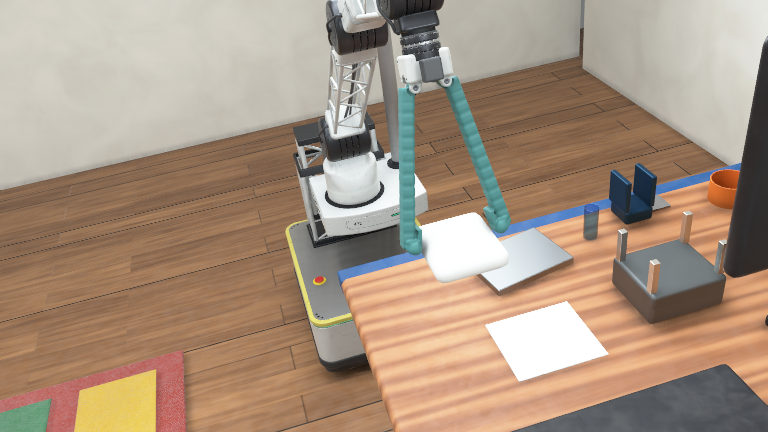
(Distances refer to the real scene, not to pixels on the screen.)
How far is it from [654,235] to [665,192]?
0.208 m

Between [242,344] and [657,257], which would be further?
[242,344]

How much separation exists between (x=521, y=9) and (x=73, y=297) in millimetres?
3055

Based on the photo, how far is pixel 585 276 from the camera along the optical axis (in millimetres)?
1647

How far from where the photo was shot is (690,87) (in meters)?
3.439

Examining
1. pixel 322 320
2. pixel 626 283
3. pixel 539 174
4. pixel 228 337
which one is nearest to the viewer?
pixel 626 283

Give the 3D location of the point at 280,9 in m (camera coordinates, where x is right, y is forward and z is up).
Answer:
(-0.589, 3.945, 1.174)

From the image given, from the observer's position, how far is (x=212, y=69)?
401.6 cm

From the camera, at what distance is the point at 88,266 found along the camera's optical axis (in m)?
3.273

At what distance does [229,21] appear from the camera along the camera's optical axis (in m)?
3.903

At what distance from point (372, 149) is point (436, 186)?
0.873m

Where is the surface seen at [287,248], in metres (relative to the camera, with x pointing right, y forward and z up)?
(-0.444, 3.192, -0.150)

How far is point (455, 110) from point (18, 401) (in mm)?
2209

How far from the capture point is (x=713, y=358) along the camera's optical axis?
1.392 m

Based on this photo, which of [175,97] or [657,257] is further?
[175,97]

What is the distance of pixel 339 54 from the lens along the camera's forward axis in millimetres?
1592

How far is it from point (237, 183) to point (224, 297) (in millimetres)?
972

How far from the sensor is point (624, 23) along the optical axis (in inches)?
152.02

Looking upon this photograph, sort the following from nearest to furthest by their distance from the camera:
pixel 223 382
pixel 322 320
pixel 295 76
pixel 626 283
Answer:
pixel 626 283, pixel 322 320, pixel 223 382, pixel 295 76

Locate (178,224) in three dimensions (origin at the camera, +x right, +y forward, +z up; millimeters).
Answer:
(-1033, 3485, -43)

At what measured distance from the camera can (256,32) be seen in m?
3.975

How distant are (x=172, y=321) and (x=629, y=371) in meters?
2.008

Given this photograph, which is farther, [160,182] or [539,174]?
[160,182]
